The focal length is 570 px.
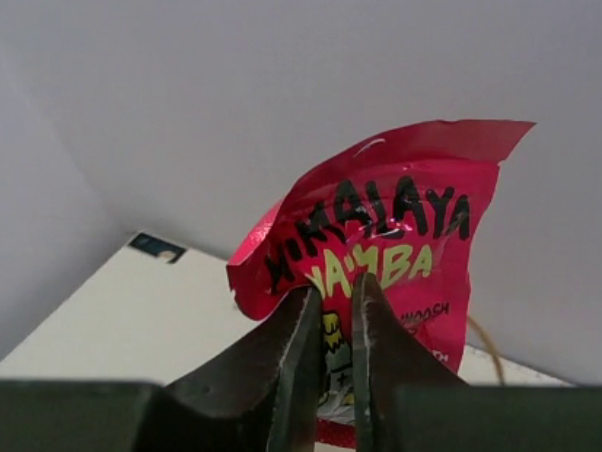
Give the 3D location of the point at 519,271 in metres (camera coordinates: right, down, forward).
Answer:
(0.208, 0.044, 0.526)

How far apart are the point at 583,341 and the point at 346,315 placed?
19.43 inches

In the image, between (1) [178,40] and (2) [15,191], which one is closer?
(1) [178,40]

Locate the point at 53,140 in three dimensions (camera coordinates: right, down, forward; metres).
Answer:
(-0.355, -0.123, 0.864)

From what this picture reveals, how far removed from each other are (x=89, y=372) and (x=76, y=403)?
80.6 centimetres

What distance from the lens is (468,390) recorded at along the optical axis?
3.3cm

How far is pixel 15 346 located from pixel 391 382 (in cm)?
93.1

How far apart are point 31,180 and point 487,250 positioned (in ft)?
2.134

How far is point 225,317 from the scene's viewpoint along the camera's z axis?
0.784 m

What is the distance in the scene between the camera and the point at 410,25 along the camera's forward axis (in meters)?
0.414

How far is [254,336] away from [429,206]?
2.50 inches

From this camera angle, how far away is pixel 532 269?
513 millimetres

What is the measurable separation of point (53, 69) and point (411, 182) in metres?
0.726

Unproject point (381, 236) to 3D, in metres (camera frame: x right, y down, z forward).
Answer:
(0.020, 0.003, 0.139)

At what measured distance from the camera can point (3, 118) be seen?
802 millimetres

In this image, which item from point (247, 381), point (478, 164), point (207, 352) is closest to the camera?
point (247, 381)

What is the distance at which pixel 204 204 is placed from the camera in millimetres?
791

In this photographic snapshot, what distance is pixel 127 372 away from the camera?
0.759 m

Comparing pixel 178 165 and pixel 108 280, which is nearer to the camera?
pixel 178 165

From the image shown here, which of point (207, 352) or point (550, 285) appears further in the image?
point (207, 352)

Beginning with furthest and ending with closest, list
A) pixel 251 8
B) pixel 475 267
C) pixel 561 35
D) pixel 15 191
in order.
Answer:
pixel 15 191 > pixel 475 267 > pixel 251 8 > pixel 561 35

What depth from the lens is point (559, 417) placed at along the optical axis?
0.031m

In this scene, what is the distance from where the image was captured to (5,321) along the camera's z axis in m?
0.868
